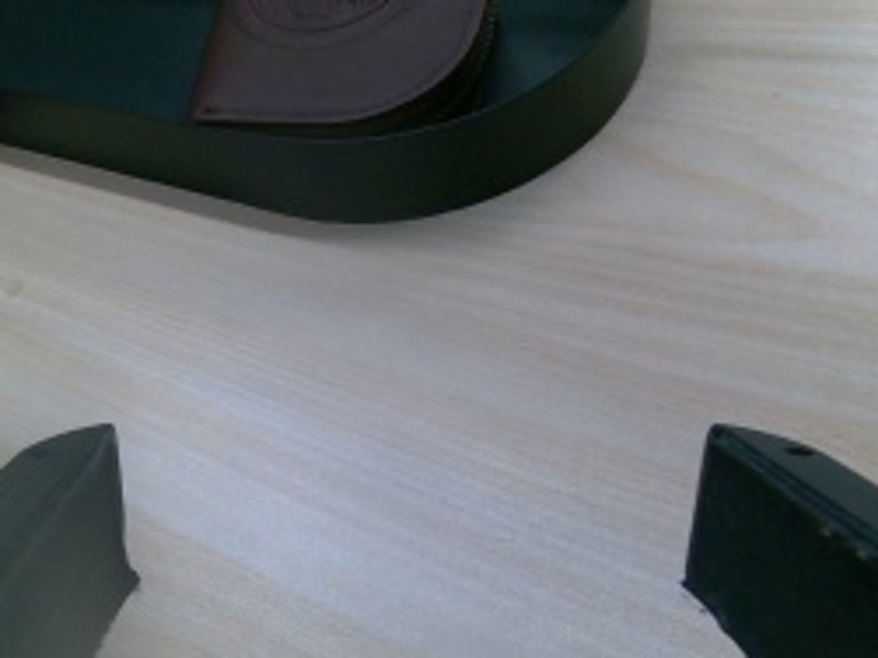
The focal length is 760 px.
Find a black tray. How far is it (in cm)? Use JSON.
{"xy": [15, 57], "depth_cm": 30.2}
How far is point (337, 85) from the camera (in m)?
0.203
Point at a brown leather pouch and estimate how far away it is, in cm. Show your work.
Location: (348, 68)
Edge pixels: (204, 68), (480, 68)
Size in the image = 480 - 204 = 276 px
Physical size ≈ 7.9 cm
Distance = focal length × physical size / size in the image = 760 × 7.9 / 276 = 21.8 cm
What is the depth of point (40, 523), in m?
0.076
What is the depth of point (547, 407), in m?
0.174
